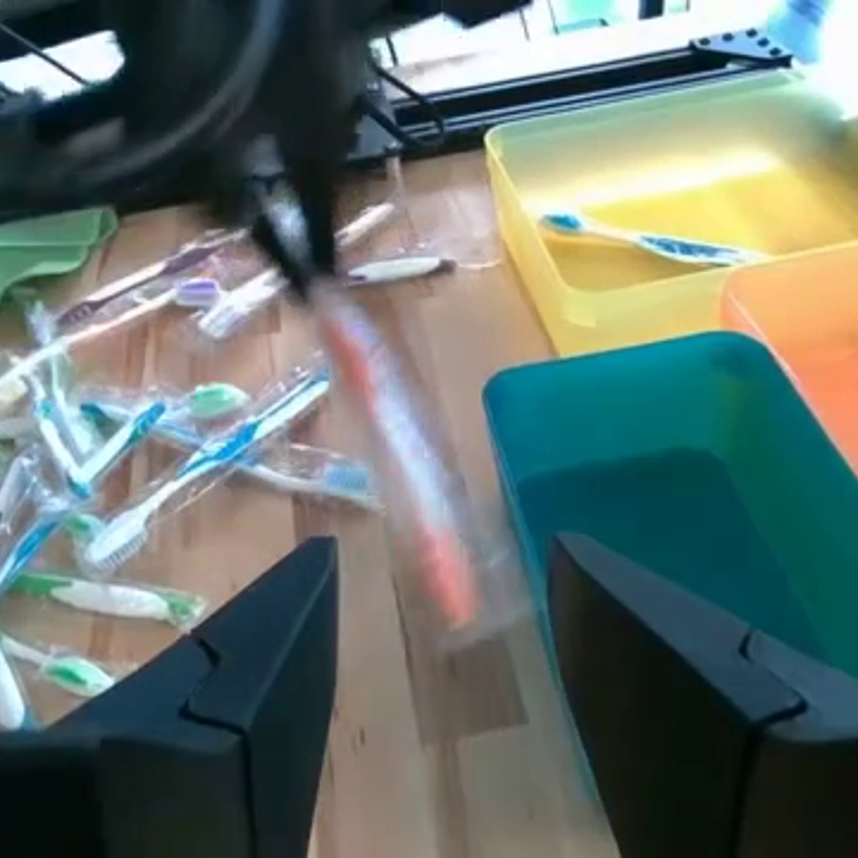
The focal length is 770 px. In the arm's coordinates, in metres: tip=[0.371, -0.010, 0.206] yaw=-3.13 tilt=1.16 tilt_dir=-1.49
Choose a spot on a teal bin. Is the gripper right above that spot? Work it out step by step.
Teal bin: pixel (666, 454)
Going straight down, the gripper lands: below the image
Offset right in the image ≈ 0.097 m
Offset up in the image ≈ 0.198 m
Image right, in the arm's axes = (cos(yaw), sin(yaw)) = (cos(-3.13), sin(-3.13)) = (-1.000, -0.012)
Image up, in the arm's axes = (-sin(yaw), cos(yaw)) = (0.012, -1.000)
Move = offset right · image right + offset up · image up = 0.097 · (-1.000, -0.012) + 0.198 · (0.012, -1.000) = (-0.095, -0.199) m
Goal = tip + move = (0.371, -0.010) + (-0.095, -0.199) = (0.276, -0.209) m
Length of the move = √((-0.095)² + (-0.199)²) = 0.221 m
Lined up (within 0.02 m)? 0.221 ≥ 0.02, so no
